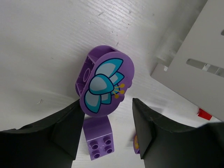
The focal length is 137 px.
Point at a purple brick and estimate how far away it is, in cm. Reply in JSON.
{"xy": [98, 137], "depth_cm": 15.5}
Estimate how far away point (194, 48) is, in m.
0.13
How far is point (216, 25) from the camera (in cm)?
11.8
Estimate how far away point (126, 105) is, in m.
0.18
